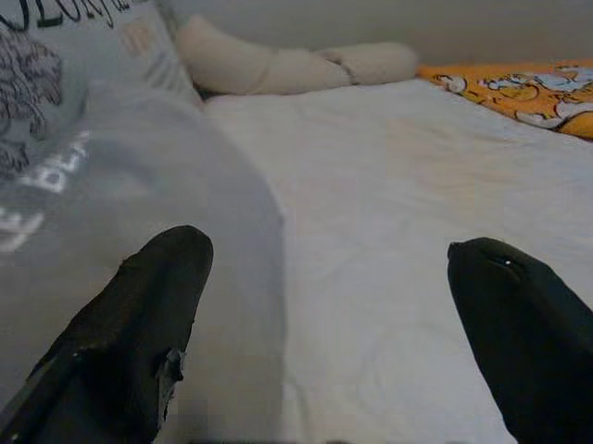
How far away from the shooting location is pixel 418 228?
19.76 inches

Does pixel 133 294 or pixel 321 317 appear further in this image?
pixel 321 317

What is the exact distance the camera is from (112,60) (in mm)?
476

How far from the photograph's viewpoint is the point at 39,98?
33.4cm

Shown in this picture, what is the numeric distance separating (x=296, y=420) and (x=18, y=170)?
0.292 meters

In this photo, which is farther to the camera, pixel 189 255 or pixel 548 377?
pixel 189 255

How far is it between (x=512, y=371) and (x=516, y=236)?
18.94 inches

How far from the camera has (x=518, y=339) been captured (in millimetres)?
72

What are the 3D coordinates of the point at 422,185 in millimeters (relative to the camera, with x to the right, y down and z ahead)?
(194, -61, 608)

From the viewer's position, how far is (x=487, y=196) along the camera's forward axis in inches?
22.84

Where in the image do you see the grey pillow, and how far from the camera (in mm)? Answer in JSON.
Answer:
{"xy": [111, 231], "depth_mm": 181}

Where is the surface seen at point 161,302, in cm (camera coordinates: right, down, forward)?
(-2.6, 1.5, 7.1)

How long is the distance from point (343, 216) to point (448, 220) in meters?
0.145

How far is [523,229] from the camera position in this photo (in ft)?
1.655

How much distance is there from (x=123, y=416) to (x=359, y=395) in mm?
270

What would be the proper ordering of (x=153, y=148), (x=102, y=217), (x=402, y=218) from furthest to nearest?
(x=402, y=218) > (x=153, y=148) > (x=102, y=217)

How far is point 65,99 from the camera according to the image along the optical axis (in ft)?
1.200

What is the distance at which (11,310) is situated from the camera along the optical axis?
0.427 ft
